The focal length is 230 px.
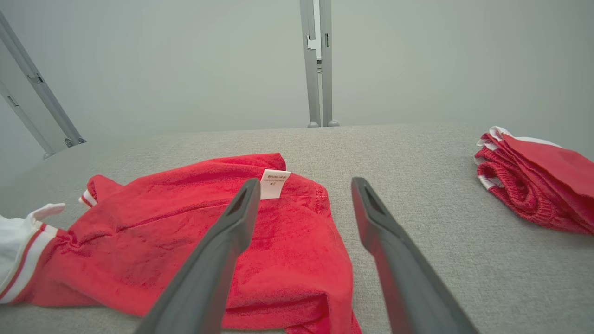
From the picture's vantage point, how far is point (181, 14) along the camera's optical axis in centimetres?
64.0

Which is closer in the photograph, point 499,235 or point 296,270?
point 296,270

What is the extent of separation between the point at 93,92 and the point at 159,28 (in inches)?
15.12

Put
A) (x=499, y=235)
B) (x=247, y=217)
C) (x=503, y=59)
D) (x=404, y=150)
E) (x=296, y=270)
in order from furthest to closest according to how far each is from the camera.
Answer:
(x=503, y=59) > (x=404, y=150) > (x=499, y=235) > (x=296, y=270) > (x=247, y=217)

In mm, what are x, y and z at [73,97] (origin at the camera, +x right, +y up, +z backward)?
(-839, 260, -825)

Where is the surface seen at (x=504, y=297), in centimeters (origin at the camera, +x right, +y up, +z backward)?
(16.9, -10.7, -17.8)

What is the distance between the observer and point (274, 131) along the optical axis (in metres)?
0.478

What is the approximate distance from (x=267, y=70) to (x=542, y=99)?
0.829m

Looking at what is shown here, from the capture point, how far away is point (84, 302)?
0.648 ft

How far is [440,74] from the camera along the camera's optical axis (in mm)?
651

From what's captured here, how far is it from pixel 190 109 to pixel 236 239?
84.0cm

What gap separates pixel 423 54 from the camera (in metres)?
0.628

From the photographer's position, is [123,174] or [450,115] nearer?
[123,174]

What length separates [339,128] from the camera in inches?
18.04

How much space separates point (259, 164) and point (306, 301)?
12.3 centimetres

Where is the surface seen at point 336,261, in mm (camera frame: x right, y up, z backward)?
(33, -78, -187)

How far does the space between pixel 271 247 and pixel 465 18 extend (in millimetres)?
737

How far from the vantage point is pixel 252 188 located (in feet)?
0.323

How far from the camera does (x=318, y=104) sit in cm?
75.7

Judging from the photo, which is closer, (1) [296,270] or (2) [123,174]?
(1) [296,270]

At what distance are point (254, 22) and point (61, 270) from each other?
0.673 m

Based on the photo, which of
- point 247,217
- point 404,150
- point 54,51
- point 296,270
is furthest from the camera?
point 54,51

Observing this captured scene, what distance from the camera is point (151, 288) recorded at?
18.7 cm
